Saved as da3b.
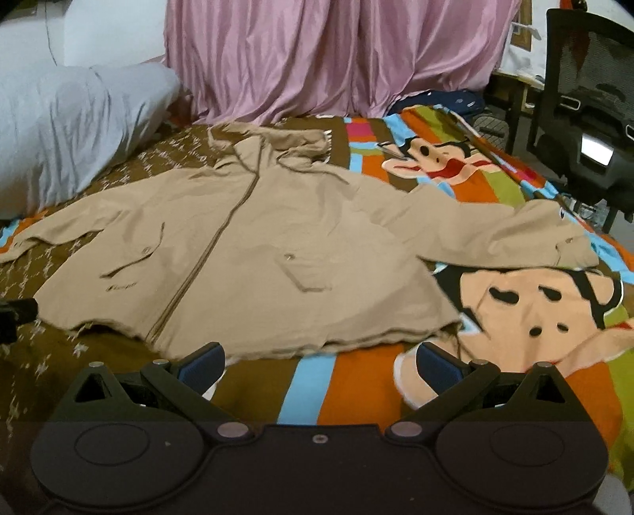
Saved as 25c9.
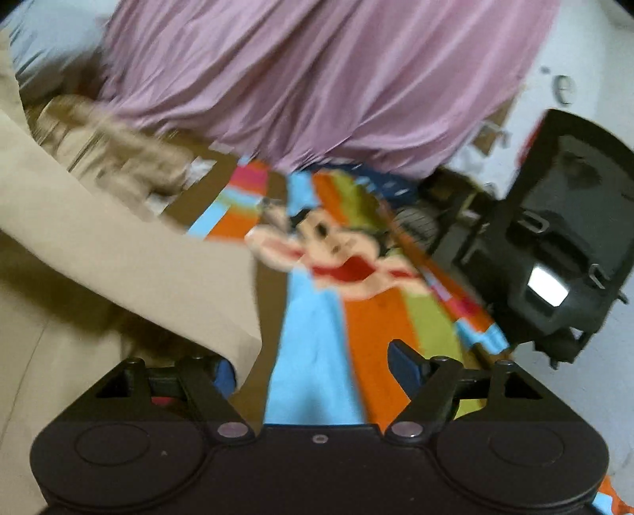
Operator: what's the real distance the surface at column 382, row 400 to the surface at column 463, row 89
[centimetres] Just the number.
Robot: 145.1
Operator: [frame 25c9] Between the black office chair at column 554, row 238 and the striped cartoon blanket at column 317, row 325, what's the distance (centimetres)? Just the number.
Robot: 67.7
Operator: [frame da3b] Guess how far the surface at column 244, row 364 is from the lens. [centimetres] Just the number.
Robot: 23.8
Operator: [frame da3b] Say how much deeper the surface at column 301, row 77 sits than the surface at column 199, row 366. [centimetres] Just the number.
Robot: 91.9
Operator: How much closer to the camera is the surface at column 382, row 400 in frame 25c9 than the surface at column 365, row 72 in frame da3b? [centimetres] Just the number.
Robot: 89.7
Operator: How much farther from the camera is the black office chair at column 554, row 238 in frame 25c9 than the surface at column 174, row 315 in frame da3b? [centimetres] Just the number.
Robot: 27.6
